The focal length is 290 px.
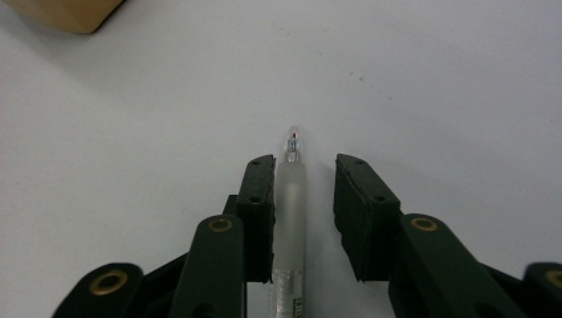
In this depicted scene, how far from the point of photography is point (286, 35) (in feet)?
0.450

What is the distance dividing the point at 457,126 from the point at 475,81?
0.077 ft

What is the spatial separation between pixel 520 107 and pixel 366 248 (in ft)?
0.325

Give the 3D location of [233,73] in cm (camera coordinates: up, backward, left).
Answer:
(4.0, -13.3, 2.1)

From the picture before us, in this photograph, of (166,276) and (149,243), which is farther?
(149,243)

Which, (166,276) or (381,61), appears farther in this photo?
(381,61)

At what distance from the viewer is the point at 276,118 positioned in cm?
12.4

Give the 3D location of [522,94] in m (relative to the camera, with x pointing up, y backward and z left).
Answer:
(0.027, -0.119, -0.102)

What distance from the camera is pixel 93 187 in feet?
0.400

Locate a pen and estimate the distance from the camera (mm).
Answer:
(289, 199), 97 mm

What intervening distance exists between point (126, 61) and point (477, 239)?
0.558 ft

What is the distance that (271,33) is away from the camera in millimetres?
138

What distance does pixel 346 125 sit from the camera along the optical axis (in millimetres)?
121

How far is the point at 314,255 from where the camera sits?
0.107m

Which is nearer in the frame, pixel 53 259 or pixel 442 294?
pixel 442 294

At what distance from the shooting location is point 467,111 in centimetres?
11.9

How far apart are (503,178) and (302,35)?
0.104m

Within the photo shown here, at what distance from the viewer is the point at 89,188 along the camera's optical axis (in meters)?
0.122
